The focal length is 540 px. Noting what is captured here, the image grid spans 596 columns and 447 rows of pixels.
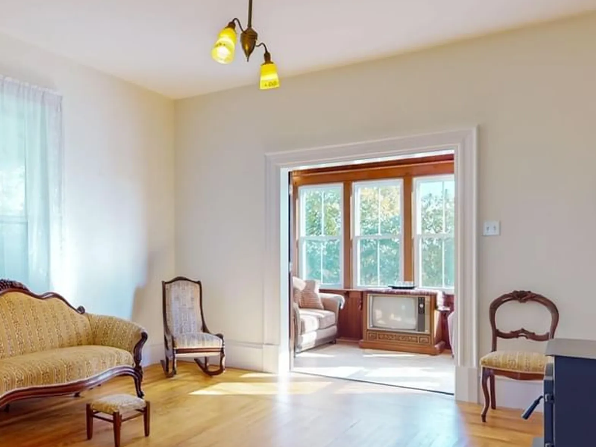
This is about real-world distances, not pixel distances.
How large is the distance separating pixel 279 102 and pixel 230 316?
2.31 m

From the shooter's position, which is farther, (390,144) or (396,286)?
(396,286)

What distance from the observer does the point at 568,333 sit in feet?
15.3

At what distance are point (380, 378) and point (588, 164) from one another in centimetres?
257

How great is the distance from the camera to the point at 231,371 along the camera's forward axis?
5.59 m

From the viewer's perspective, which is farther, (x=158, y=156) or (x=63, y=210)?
(x=158, y=156)

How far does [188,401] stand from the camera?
4342mm

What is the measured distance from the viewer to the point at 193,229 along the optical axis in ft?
20.0

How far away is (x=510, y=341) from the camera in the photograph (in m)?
4.81

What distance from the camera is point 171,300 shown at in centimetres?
550

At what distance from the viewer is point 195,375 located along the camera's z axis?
17.5ft

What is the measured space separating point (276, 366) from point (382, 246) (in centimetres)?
305

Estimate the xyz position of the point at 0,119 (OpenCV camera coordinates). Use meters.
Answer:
(-2.38, -0.84, 3.94)

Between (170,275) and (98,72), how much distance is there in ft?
7.76

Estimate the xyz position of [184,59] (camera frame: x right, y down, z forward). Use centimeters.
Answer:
(-109, -149, 494)

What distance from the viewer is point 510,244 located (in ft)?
15.9

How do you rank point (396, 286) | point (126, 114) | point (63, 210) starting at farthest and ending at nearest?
point (396, 286) → point (126, 114) → point (63, 210)

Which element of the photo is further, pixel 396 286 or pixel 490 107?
pixel 396 286

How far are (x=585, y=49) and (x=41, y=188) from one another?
4.34 m

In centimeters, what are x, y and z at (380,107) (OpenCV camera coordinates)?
(65, -103, 529)

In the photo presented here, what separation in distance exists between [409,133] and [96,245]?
306cm

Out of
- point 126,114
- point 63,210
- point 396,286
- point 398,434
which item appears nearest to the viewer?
point 398,434

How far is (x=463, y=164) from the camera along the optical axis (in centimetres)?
500
